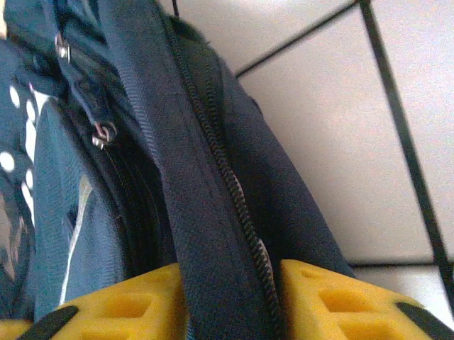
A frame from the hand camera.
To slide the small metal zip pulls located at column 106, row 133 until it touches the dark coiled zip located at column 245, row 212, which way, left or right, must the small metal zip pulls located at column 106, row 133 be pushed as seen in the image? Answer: right
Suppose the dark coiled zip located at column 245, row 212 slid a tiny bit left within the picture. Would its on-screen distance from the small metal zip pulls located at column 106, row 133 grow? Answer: no
